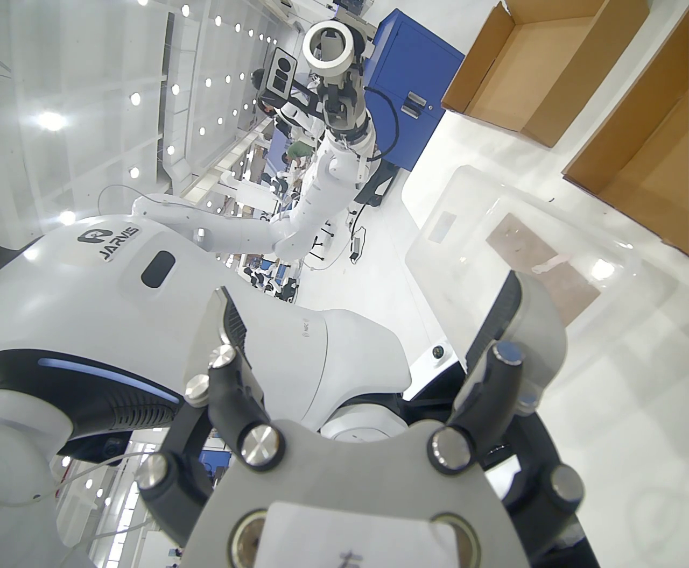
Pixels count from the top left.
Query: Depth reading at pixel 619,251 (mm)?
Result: 271 millimetres
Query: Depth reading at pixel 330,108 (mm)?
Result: 306 millimetres
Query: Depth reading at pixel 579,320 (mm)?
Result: 290 millimetres
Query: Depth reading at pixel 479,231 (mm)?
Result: 462 millimetres
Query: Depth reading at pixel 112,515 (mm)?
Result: 3436 millimetres
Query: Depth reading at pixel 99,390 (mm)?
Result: 255 millimetres
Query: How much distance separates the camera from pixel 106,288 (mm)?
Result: 257 millimetres
